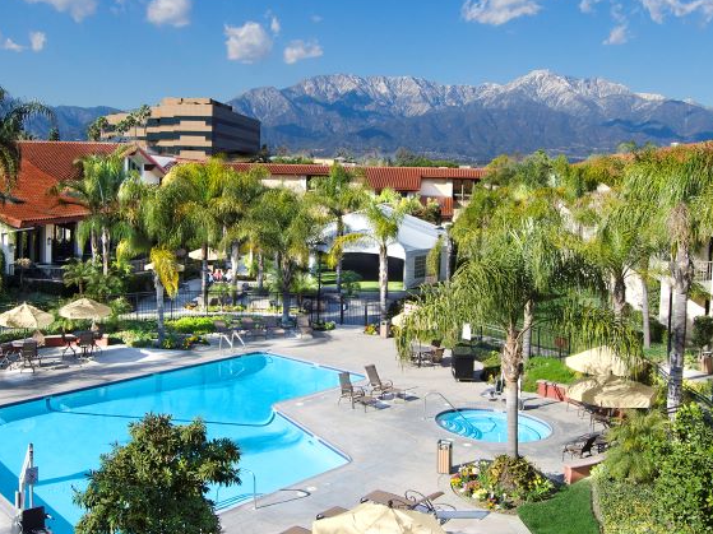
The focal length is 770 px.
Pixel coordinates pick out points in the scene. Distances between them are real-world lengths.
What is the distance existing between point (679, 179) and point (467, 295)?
5.87m

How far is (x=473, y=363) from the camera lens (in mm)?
24407

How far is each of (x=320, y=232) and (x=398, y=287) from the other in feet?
25.4

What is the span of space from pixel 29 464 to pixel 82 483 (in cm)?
379

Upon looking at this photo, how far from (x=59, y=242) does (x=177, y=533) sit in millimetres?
35943

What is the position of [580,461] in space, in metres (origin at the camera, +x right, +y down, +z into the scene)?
(5.05, 4.40, 17.84)

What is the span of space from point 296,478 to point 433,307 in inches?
215

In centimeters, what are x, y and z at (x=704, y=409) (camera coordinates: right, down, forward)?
(630, 258, 1444)

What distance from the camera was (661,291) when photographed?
2993 centimetres

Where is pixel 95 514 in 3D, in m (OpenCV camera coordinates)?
(-2.89, 2.73, 8.39)

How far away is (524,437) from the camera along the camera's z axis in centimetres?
2063

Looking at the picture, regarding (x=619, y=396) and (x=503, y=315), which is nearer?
(x=503, y=315)

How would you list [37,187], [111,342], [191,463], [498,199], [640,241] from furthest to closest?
1. [37,187]
2. [498,199]
3. [111,342]
4. [640,241]
5. [191,463]

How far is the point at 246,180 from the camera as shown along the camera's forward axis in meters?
33.1

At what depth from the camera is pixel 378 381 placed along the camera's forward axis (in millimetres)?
22801

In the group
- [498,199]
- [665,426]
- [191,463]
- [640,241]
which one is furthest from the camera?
[498,199]

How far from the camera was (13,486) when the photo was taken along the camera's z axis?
56.2ft

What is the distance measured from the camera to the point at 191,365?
25.9 meters

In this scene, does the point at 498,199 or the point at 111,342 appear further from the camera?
the point at 498,199

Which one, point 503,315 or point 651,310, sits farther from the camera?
point 651,310

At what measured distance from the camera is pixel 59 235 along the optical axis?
4175 centimetres

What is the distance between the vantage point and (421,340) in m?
17.0

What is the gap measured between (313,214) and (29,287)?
13519 mm
